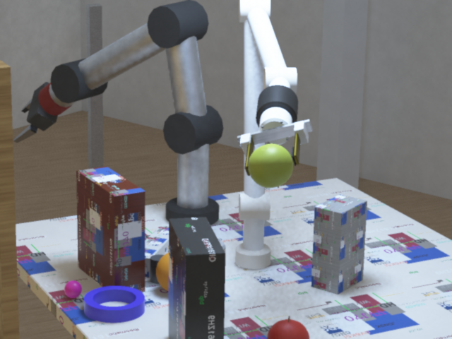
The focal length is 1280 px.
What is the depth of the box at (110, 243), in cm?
243.9
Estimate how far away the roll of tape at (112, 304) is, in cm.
221.9
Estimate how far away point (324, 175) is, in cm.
567.9
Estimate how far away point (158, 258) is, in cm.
236.5
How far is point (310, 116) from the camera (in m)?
6.01
